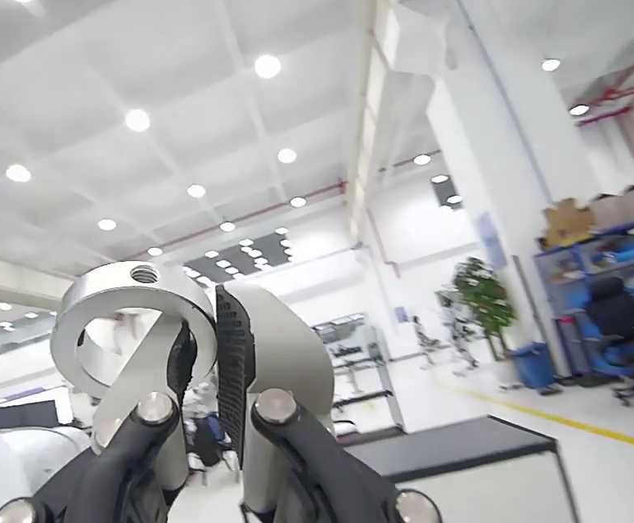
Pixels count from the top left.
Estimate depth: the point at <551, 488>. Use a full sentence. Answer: The depth at the point at <551, 488> is 2.9 feet.
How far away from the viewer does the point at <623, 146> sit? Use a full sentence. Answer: The photo places the point at <623, 146> at a depth of 21.0 feet.
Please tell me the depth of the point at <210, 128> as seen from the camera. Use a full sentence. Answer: The depth of the point at <210, 128> is 15.7 feet.
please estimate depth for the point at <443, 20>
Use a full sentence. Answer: The camera sees the point at <443, 20> at a depth of 12.4 feet.
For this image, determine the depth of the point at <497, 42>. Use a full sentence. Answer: From the viewpoint of this photo, the point at <497, 42> is 13.0 feet away.
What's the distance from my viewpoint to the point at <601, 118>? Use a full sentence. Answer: Along the camera's viewing axis, the point at <601, 118> is 21.3 feet out.
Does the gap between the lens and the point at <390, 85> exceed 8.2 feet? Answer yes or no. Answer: yes
